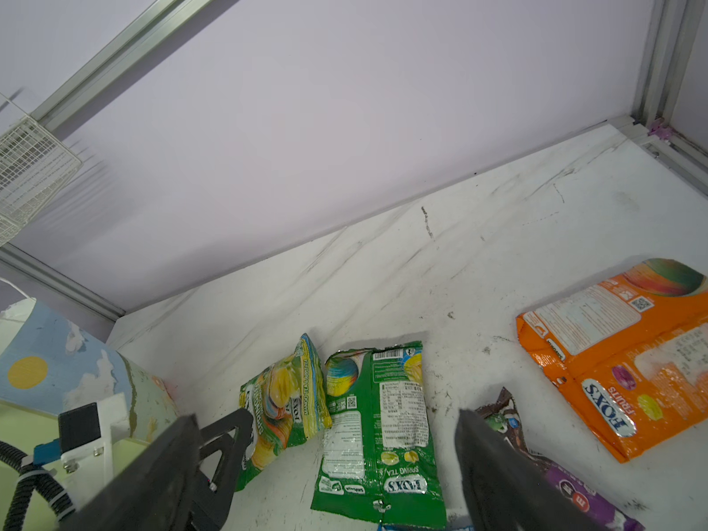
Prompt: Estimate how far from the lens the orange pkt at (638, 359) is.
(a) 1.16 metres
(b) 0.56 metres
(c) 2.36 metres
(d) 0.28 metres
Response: d

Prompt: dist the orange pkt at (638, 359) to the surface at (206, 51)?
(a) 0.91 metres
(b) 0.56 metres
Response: b

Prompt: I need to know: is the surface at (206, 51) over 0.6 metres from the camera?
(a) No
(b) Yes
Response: a

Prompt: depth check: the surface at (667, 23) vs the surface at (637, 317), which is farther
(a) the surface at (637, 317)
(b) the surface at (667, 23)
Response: b

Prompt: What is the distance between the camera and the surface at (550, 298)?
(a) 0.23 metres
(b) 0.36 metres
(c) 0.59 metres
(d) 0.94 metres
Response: b

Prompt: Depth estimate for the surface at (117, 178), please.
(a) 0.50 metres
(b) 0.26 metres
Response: a

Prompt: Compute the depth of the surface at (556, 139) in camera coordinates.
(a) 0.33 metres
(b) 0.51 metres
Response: b

